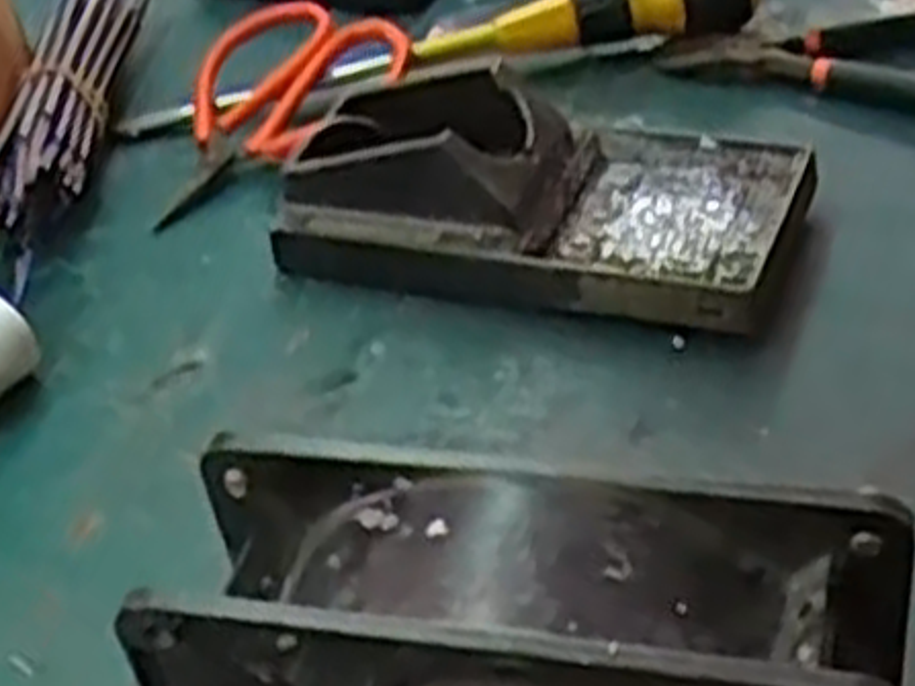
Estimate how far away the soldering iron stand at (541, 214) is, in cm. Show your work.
Endpoints: (296, 152), (802, 228)
Real size ≈ 16.0 cm
Size in the image = √((802 − 296)² + (228 − 152)²) = 512 px
Focal length ≈ 1510 px
Depth = focal length × real size ÷ size in the image = 1510 × 16.0 ÷ 512 = 47.2 cm
